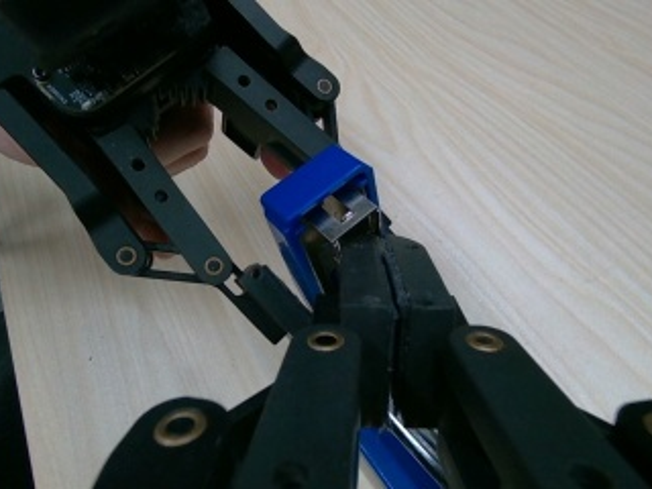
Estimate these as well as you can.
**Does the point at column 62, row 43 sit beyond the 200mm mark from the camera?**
no

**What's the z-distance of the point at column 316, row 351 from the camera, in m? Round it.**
About 0.07m from the camera.

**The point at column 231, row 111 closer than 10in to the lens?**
yes

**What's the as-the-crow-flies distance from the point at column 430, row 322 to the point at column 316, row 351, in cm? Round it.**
Estimated: 2cm.

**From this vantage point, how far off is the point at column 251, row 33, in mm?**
Its depth is about 134mm.

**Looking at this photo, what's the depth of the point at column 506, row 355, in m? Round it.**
Looks like 0.07m.

